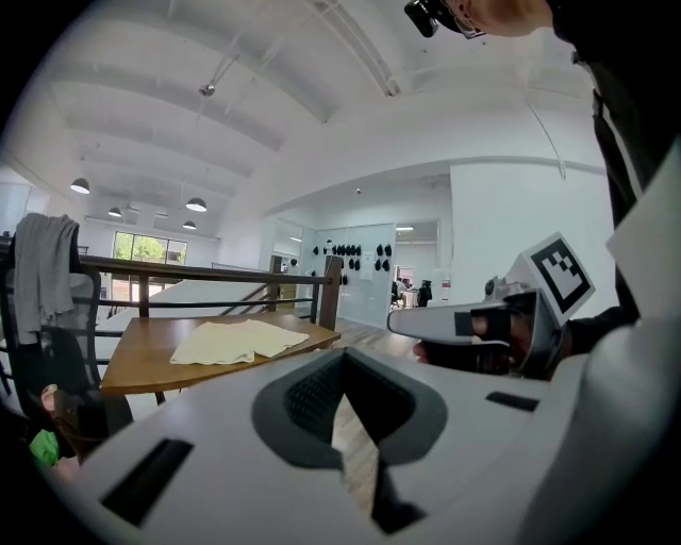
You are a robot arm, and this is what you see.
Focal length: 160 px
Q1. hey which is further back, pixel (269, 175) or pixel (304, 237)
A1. Pixel (304, 237)

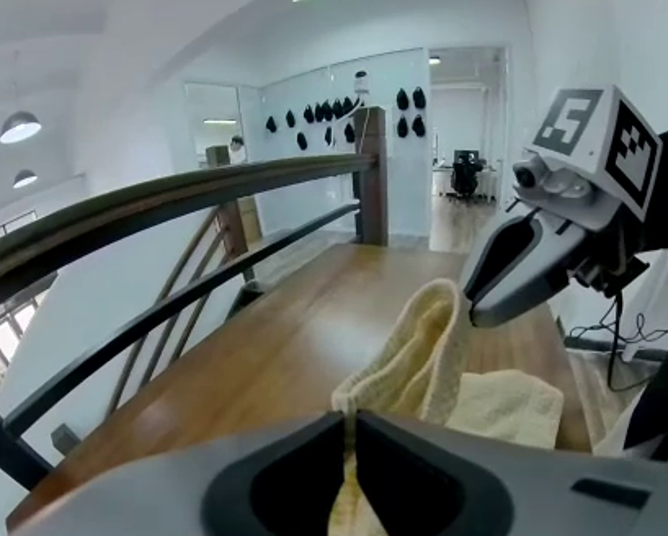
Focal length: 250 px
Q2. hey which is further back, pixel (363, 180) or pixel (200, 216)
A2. Pixel (200, 216)

